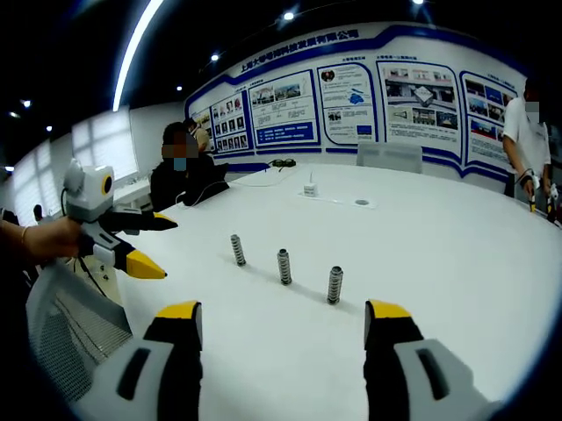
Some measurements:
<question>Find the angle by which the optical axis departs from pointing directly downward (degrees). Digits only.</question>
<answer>67</answer>
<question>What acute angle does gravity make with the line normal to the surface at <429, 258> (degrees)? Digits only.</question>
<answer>0</answer>
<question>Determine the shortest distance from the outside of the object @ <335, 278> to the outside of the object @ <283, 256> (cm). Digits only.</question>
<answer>6.4</answer>
